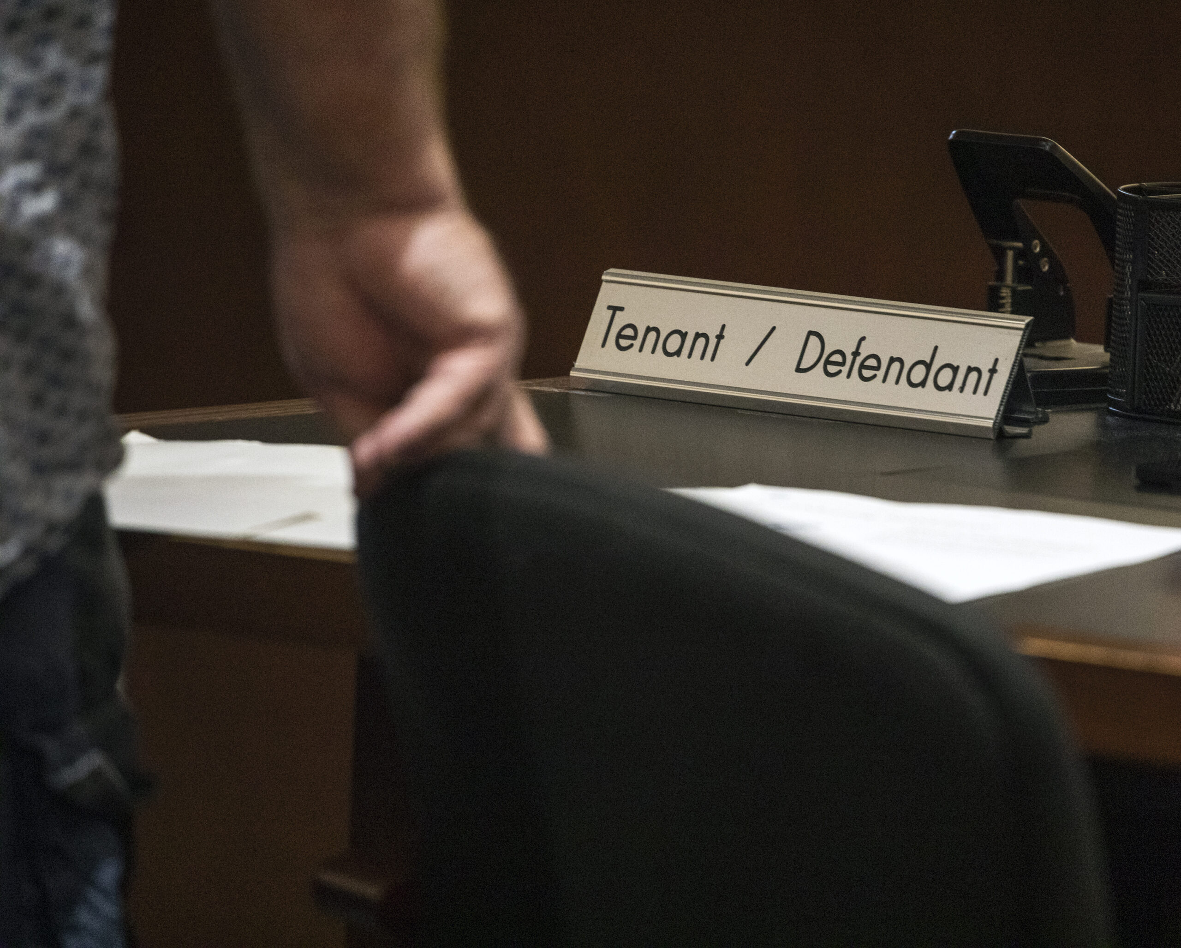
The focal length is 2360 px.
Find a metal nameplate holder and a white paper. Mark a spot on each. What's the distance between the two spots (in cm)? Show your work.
Metal nameplate holder: pixel (808, 355), depth ~ 138.6 cm
White paper: pixel (235, 491), depth ~ 103.7 cm
Difference in the image plane ~ 29.4 cm
Depth difference = 138.6 - 103.7 = 34.9 cm
Distance = sqrt(difference in the image plane**2 + depth difference**2) = sqrt(29.4**2 + 34.9**2) = 45.6 cm
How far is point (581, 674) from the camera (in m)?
0.672
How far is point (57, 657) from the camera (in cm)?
74.8
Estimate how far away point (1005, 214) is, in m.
1.523
